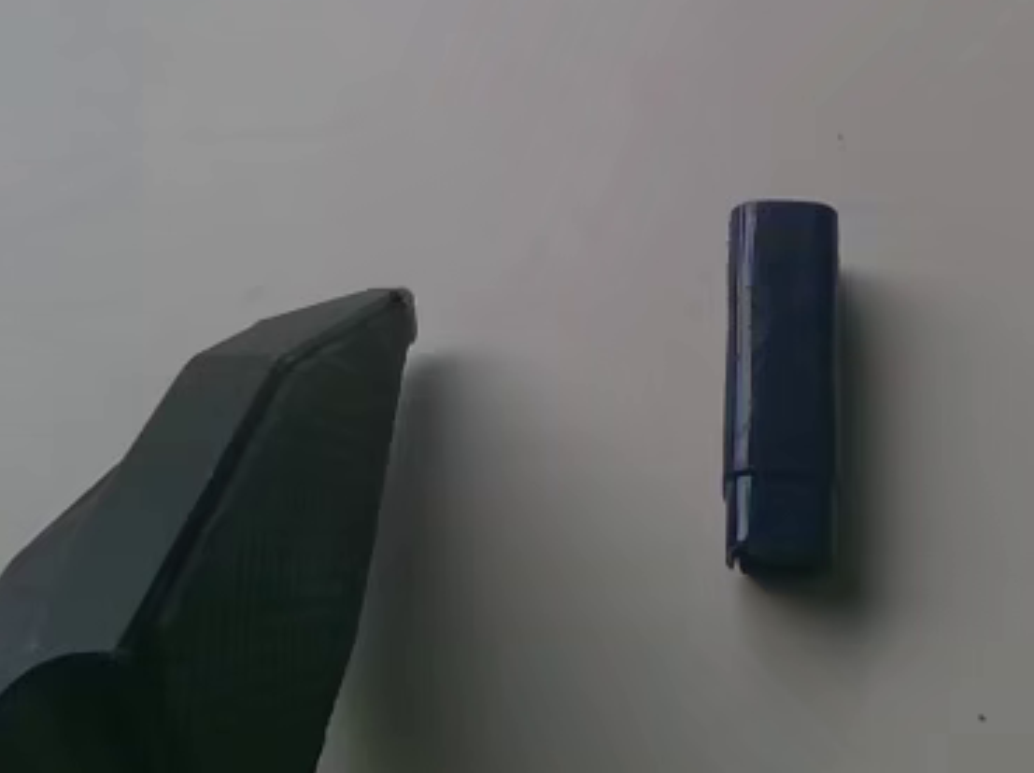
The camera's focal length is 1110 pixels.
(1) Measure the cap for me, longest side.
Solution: 3.4 centimetres
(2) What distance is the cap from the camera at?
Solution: 9.6 centimetres
